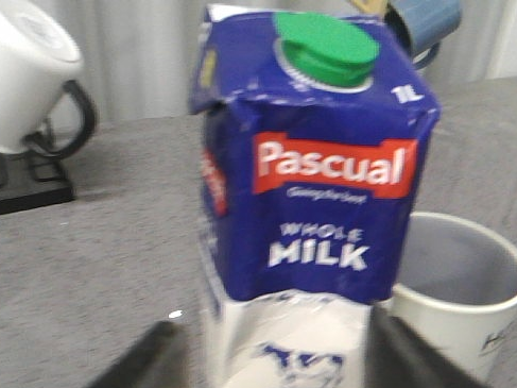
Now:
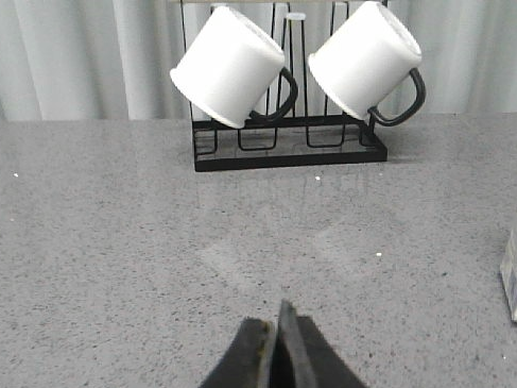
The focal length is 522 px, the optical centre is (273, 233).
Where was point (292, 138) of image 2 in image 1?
out of view
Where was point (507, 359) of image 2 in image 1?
out of view
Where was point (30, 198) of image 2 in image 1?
out of view
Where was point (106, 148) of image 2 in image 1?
out of view
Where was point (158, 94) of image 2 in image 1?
out of view
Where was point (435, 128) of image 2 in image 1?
[147, 139]
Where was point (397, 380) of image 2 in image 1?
out of view
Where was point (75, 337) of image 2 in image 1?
out of view
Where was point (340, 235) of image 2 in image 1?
out of view
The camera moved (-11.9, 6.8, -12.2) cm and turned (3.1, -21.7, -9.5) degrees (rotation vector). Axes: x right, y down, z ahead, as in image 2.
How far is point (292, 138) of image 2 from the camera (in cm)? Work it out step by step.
Same point in image 1: out of view, so can't triangulate
Depth by eye ≈ 65.6 cm
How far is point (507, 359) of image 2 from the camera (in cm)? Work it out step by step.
Same point in image 1: out of view, so can't triangulate
Depth by eye ≈ 34.0 cm
